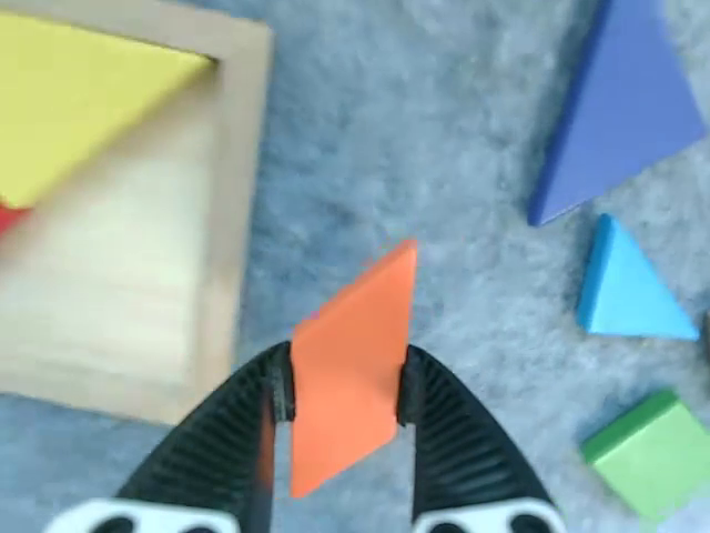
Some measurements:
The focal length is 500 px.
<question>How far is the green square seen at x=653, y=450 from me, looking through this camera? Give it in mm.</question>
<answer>about 158 mm</answer>
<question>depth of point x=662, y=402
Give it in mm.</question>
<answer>about 157 mm</answer>
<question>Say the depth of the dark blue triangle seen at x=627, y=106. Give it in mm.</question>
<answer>about 122 mm</answer>
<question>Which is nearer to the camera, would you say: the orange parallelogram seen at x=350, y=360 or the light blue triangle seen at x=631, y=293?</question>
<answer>the orange parallelogram</answer>
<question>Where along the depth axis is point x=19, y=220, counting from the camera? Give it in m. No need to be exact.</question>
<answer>about 0.15 m</answer>
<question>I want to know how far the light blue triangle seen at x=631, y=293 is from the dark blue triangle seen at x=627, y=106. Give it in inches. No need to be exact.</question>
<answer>about 2 in</answer>
